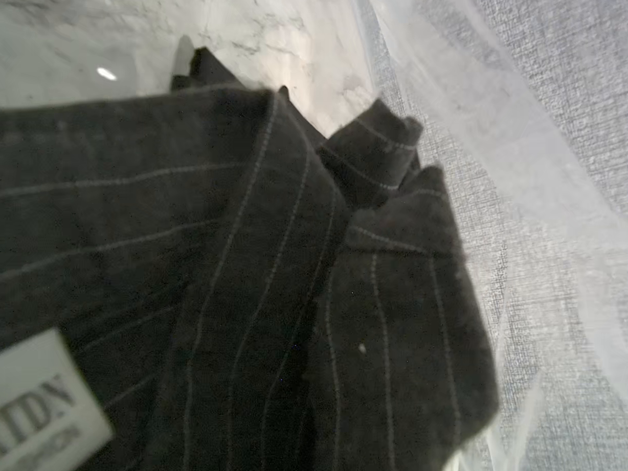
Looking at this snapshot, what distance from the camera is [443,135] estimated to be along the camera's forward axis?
0.493 metres

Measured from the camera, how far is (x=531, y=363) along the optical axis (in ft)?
1.610

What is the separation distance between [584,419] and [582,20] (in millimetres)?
512

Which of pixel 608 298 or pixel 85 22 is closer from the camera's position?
pixel 85 22

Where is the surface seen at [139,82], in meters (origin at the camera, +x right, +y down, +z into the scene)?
(-0.069, -0.058, 0.144)

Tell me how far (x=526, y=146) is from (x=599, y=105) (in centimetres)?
9.1

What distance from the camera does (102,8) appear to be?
137 millimetres

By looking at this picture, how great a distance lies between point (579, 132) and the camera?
0.420 meters

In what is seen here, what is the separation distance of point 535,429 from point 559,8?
22.00 inches

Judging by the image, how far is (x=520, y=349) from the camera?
1.623 feet

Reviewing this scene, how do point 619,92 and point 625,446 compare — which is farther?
point 625,446

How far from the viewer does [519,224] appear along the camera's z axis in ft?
1.538

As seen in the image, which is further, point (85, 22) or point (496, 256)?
point (496, 256)

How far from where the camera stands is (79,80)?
0.406 ft

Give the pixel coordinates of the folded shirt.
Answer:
(214,243)

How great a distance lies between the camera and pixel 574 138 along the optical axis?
1.387 feet

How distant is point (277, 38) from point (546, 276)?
0.458m

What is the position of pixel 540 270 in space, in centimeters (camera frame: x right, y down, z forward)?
(32.5, 4.7, 46.6)
